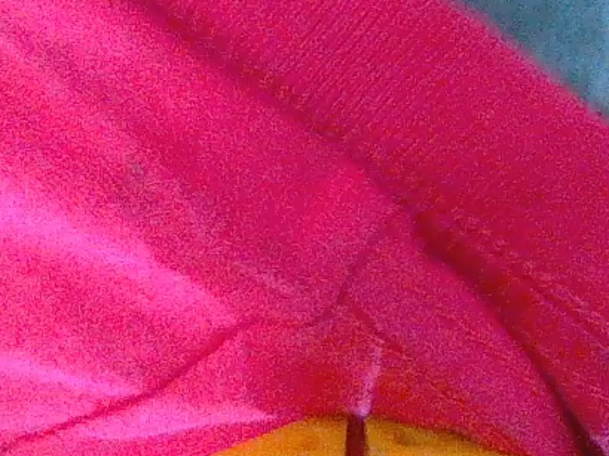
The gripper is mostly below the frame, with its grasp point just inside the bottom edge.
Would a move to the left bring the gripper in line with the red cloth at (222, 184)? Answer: yes
